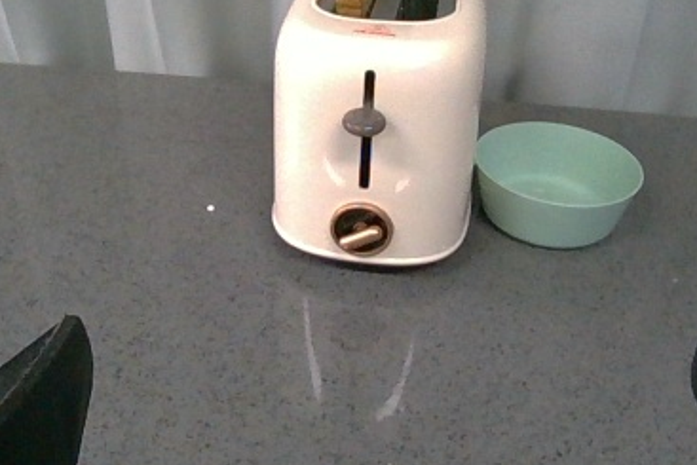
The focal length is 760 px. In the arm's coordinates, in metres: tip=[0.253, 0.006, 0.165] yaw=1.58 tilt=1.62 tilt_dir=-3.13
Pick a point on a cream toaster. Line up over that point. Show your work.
Cream toaster: pixel (376, 93)
Where the gripper would land: below the picture
Offset right in the picture ≈ 0.027 m
Offset up in the picture ≈ 0.325 m
Picture right, in the arm's axes = (cos(yaw), sin(yaw)) = (cos(1.58), sin(1.58)) = (-0.009, 1.000)
Picture up, in the arm's axes = (-sin(yaw), cos(yaw)) = (-1.000, -0.009)
Move = offset right × picture right + offset up × picture up = 0.027 × (-0.009, 1.000) + 0.325 × (-1.000, -0.009) = (-0.325, 0.024) m
Target = tip + move = (0.253, 0.006) + (-0.325, 0.024) = (-0.072, 0.030) m
Length of the move = √((-0.325)² + 0.024²) = 0.326 m
Lined up to begin with (within 0.02 m)? 0.326 ≥ 0.02, so no
